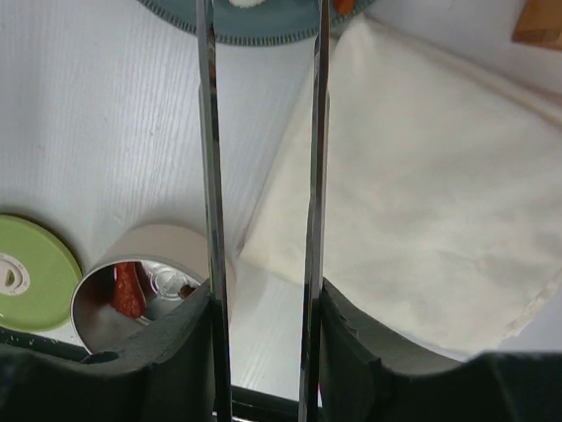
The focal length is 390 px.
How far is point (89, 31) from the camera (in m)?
0.253
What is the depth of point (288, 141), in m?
0.268
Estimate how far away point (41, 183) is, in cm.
30.2
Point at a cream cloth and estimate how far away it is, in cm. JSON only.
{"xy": [456, 192], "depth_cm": 27.2}
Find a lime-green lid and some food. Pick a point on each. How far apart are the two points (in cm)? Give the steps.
Lime-green lid: pixel (18, 276), depth ≈ 32.7 cm
Food: pixel (127, 300), depth ≈ 31.6 cm
Offset across the image ≈ 10.1 cm
Depth offset = 32.7 - 31.6 = 1.1 cm
Distance = sqrt(offset across the image^2 + depth offset^2) = sqrt(10.1^2 + 1.1^2) = 10.2 cm
